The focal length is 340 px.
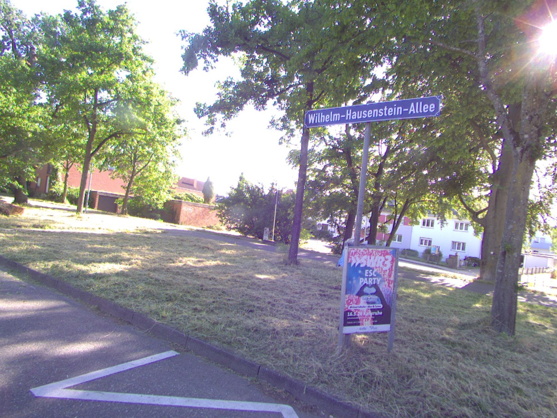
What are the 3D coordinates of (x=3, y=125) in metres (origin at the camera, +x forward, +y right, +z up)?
(19.75, -15.74, 4.56)

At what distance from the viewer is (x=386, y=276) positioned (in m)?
3.72

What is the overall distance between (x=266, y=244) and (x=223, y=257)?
862cm

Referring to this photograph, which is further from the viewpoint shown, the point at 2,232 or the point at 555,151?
the point at 2,232

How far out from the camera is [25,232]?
10.2 metres

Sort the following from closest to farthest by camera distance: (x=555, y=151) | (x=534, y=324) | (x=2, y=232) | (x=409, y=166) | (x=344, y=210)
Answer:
(x=555, y=151) → (x=534, y=324) → (x=2, y=232) → (x=409, y=166) → (x=344, y=210)

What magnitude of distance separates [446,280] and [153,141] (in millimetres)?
16789

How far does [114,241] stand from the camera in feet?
35.8

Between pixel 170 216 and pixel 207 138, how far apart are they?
71.3 feet

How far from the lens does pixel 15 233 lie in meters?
9.83

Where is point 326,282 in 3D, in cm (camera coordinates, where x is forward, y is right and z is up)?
(805, 113, -167)

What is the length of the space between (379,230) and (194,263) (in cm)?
2031

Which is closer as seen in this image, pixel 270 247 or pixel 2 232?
pixel 2 232

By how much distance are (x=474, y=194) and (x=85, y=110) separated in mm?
21248

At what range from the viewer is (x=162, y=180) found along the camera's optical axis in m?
31.9

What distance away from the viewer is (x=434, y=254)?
3858cm

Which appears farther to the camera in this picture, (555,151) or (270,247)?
(270,247)

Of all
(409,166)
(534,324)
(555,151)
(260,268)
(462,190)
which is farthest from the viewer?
(409,166)

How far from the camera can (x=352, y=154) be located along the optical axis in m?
24.8

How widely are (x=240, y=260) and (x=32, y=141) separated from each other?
659 inches

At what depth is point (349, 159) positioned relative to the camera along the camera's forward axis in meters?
23.7

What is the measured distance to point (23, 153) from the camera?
60.1 feet

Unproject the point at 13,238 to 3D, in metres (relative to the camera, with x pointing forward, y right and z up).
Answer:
(8.92, -6.92, -0.74)
